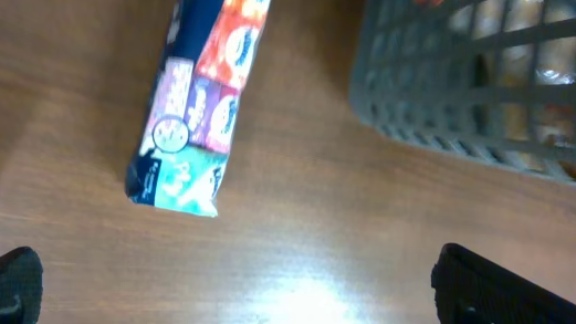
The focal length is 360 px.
- Would you mind estimating how wide the red packet at (229, 49) is in cm?
= 3.9
- How far off is the red packet at (229, 49) from whoever took this picture in cm?
= 27.5
